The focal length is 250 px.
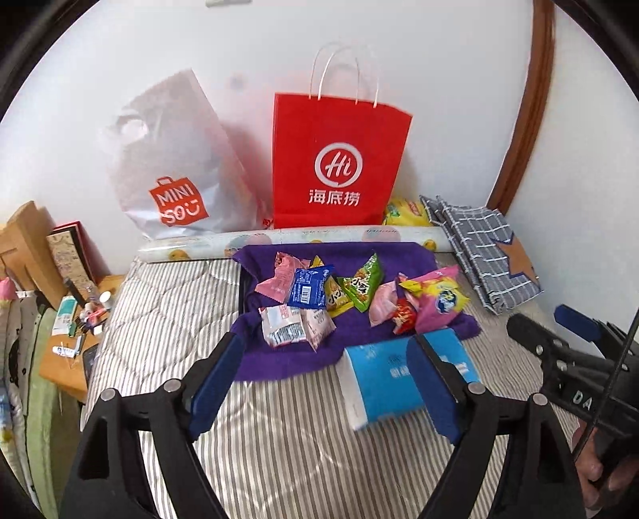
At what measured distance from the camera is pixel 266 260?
0.40 metres

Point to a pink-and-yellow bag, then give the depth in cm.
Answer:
[437, 302], 30.8 cm

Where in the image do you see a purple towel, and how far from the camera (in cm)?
(280,359), 25.9 cm

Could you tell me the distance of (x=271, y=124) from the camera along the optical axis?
1.377 ft

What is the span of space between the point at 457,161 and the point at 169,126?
0.66 meters

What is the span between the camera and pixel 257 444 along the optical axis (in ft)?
0.69

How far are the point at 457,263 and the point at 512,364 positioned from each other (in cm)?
26.2

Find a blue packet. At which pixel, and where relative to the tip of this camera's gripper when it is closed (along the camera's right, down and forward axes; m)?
(310, 287), offset (-0.018, -0.015, 0.185)

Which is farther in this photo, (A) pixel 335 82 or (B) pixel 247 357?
(A) pixel 335 82

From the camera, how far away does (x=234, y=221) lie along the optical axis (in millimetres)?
410

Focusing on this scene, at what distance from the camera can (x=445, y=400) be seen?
71 millimetres

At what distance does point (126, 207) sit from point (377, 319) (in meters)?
0.47

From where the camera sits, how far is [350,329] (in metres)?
0.34

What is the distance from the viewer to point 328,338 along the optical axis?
32.4cm

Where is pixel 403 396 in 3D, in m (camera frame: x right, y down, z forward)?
(0.081, 0.128, 0.219)

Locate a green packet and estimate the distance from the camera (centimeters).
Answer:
[364,285], 36.5 centimeters

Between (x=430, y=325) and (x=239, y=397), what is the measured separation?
10.46 inches

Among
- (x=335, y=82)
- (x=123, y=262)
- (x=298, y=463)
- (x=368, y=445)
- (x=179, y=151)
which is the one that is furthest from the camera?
(x=123, y=262)

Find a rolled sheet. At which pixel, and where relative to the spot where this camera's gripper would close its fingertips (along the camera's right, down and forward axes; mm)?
[304,239], offset (-34, -90, 289)

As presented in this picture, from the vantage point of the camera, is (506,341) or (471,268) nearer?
(506,341)

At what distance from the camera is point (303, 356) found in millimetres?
265

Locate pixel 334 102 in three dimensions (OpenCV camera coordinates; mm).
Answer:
(16, -265, 320)

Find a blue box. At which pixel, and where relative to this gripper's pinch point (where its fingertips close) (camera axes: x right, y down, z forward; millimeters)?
[395, 379], offset (75, 78, 100)
